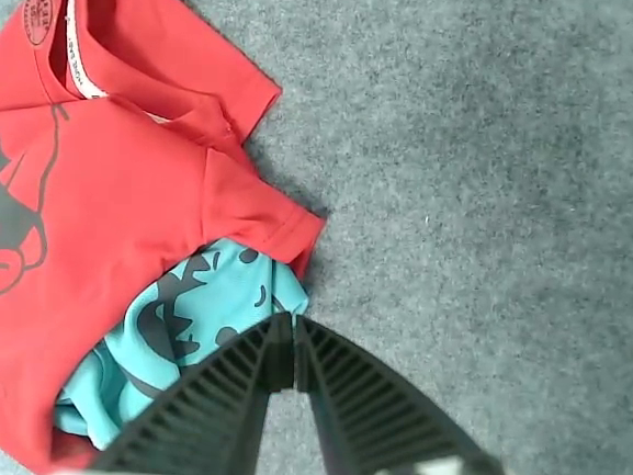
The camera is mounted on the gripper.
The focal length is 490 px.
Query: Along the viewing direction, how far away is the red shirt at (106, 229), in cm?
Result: about 22.9 cm
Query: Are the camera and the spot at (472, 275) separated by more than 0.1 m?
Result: yes
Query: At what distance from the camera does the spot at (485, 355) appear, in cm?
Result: about 26.0 cm
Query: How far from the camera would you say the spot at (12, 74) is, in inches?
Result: about 10.5 in
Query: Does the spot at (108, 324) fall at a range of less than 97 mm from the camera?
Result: no
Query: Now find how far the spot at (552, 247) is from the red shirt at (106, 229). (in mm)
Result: about 219 mm
